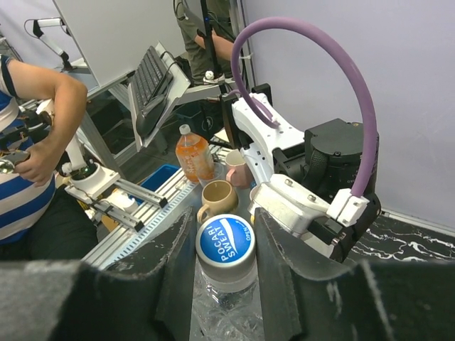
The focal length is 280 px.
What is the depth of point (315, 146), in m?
0.244
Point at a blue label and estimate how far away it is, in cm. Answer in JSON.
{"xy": [225, 241], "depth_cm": 12.6}
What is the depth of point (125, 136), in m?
2.721
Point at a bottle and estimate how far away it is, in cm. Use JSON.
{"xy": [193, 154], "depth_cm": 86.4}
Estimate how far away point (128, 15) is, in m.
2.043
